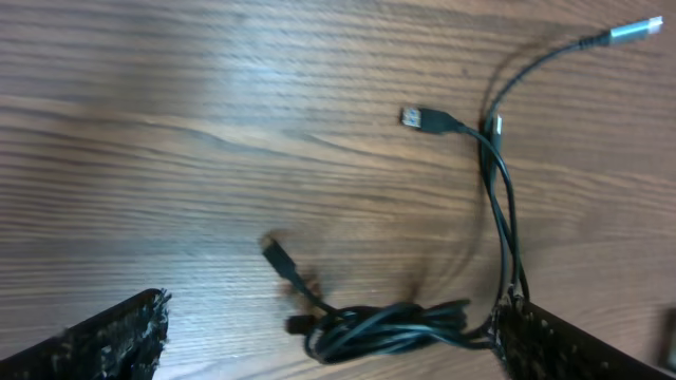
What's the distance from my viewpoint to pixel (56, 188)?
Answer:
approx. 0.175 m
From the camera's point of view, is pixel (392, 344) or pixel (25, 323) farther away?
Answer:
pixel (392, 344)
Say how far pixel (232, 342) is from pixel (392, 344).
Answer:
approx. 0.115 m
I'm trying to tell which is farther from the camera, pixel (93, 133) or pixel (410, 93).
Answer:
pixel (410, 93)
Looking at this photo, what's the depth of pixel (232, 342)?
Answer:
approx. 0.238 m
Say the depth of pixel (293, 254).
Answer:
approx. 0.238 m
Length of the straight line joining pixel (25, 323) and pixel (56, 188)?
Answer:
approx. 0.079 m
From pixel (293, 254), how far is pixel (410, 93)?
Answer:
approx. 0.139 m
